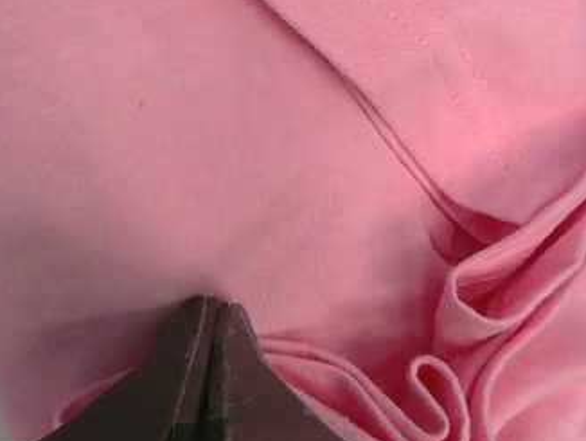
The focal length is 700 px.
Question: camera to point 376,213 distance pls
Answer in inches. Leave out the unit.
Answer: 6.1

Question: distance camera point 171,371
Answer in inches. Leave out the unit.
Answer: 4.0

Question: What's the camera depth reading for point 550,305, in inches? Leave out the unit.
Answer: 6.6

